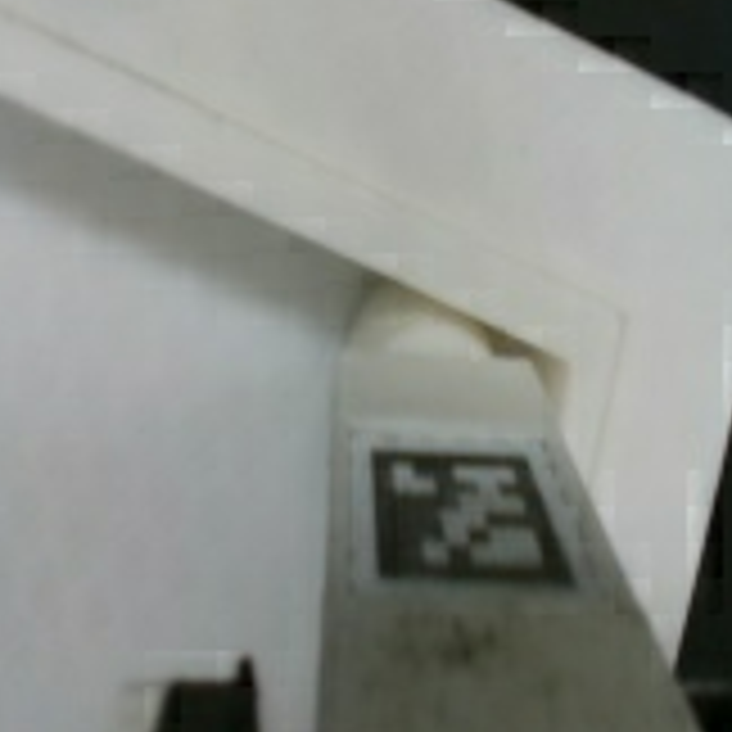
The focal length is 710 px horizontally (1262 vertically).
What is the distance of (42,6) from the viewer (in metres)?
0.103

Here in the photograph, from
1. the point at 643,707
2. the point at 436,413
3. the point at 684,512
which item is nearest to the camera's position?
the point at 643,707

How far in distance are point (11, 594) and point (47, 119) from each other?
0.177 ft

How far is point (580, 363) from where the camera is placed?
11.4 centimetres

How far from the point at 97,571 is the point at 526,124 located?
0.318 ft

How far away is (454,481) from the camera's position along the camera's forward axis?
0.083 meters

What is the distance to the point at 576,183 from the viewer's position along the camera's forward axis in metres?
0.109

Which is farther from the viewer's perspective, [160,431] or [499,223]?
[160,431]

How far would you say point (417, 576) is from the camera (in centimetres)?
6.9

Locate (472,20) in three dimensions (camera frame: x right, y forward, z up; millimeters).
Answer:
(16, 105, 29)

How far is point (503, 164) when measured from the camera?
4.26 inches

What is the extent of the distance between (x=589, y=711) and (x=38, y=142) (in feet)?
0.373

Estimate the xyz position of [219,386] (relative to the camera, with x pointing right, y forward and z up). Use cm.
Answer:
(-2.8, 14.0, -0.2)

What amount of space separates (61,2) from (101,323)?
0.042 metres

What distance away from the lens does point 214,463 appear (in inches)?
5.61

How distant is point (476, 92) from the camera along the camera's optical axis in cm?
10.6

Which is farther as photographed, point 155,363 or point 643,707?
point 155,363

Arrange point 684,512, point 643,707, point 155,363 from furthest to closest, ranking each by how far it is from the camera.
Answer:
point 155,363, point 684,512, point 643,707

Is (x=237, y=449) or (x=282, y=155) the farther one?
(x=237, y=449)

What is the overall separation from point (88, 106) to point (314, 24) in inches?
1.31

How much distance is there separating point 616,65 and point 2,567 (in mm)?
126

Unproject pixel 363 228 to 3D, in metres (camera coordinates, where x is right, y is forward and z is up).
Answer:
(0.000, 0.109, 0.012)

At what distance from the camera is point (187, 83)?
105mm
